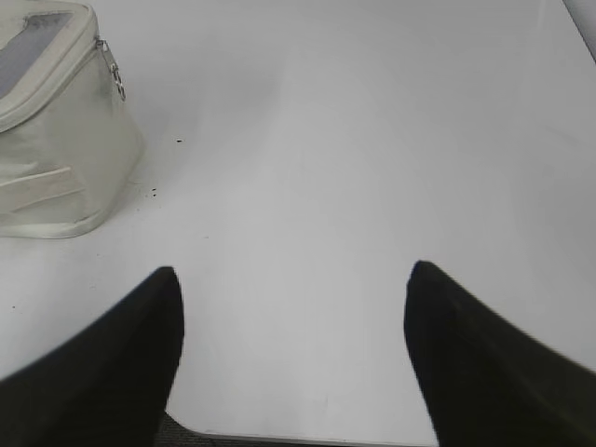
does the bag sit closer to the lens than the spot at (308, 75) does
It may not be in the frame, in which case answer "n/a".
Answer:
Yep.
